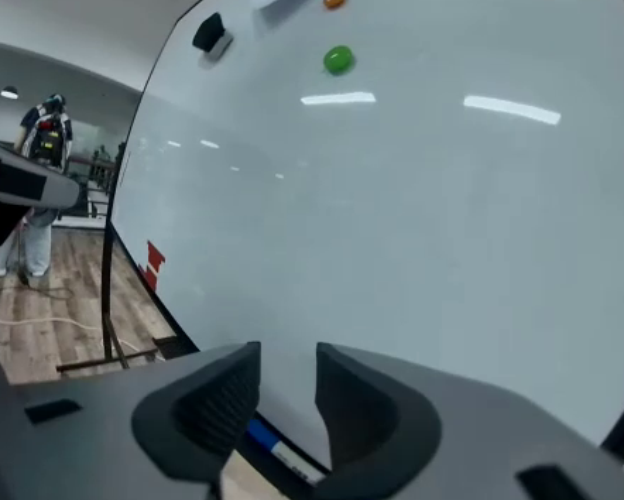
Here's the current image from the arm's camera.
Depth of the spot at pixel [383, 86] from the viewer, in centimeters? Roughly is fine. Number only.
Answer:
15
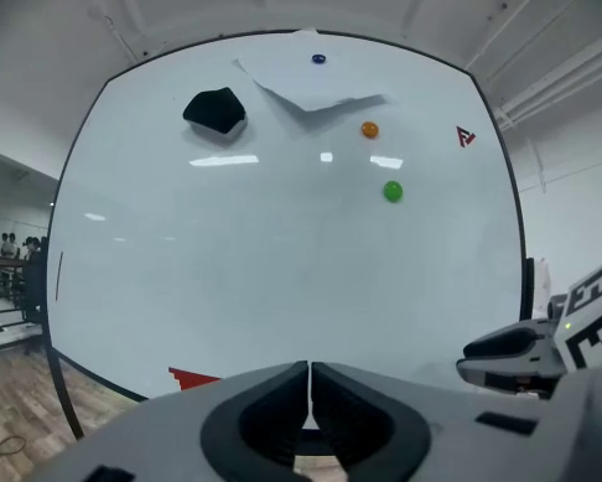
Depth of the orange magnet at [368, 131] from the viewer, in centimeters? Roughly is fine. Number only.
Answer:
29
